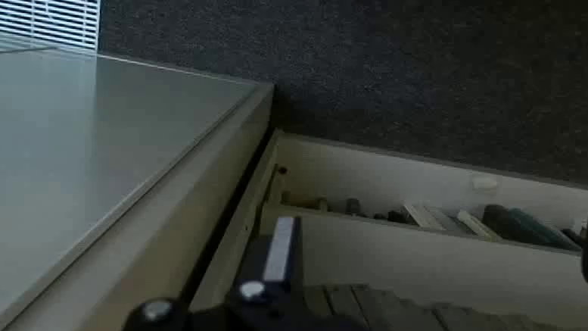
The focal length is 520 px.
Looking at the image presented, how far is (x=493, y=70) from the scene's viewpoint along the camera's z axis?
1209mm

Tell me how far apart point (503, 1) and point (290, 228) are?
1197 mm

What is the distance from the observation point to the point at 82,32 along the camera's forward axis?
4.032 feet

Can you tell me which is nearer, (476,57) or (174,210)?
(174,210)

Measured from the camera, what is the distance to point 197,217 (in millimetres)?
505

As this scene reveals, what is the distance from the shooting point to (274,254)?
0.133 m

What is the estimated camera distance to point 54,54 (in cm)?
107.2

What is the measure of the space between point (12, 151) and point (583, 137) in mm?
1242

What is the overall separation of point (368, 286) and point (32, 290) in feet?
2.139

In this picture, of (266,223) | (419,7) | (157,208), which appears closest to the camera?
(157,208)

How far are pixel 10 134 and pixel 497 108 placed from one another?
1053 mm

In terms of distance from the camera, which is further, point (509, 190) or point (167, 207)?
point (509, 190)

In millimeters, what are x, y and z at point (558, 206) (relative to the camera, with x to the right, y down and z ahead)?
(647, 100, 1206)

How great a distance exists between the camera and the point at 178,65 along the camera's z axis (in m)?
1.242

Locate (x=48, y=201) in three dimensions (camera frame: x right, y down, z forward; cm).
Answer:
(-16.8, 2.5, 37.6)

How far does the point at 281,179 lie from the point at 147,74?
1.160 ft

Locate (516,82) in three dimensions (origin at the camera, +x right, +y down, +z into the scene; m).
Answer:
(0.540, -0.201, 1.214)

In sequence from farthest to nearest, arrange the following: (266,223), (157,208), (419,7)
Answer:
(419,7) > (266,223) > (157,208)

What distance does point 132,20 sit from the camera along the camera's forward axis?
48.06 inches

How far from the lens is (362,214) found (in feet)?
4.014

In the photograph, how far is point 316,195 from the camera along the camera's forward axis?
1216 millimetres

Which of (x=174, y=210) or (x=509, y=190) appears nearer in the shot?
(x=174, y=210)

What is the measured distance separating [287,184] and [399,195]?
26.4 centimetres
